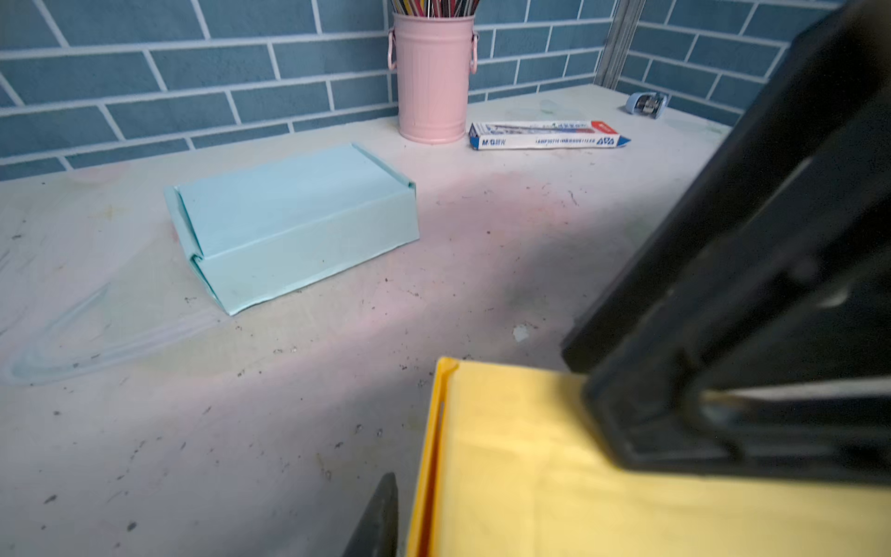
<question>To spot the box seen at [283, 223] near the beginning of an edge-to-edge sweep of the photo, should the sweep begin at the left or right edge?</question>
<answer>left</answer>
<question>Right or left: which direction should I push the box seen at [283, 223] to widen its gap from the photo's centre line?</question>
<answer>left</answer>
